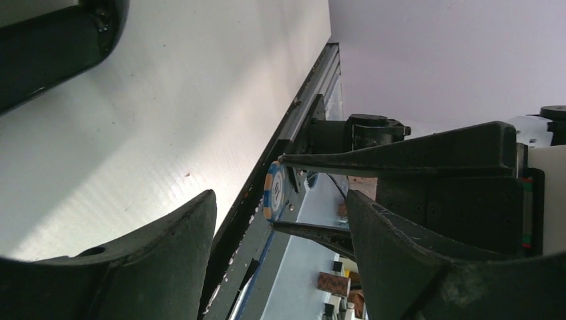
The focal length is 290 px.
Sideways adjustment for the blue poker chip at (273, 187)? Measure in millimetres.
5 left

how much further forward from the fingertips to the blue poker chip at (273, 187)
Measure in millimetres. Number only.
18

